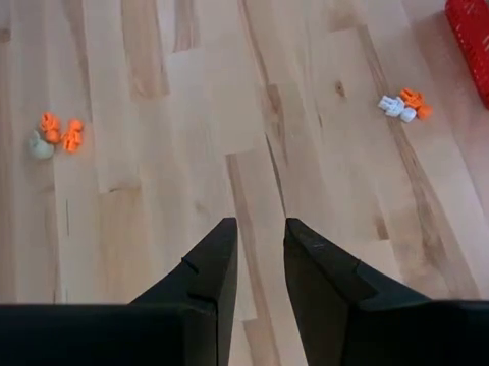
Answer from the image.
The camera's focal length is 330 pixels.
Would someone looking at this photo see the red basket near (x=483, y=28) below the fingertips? No.
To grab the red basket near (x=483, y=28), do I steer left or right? Right.
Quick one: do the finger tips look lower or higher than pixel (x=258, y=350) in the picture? Higher.
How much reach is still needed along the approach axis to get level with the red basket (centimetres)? 22.6 cm.
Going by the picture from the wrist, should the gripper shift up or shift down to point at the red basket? Up.
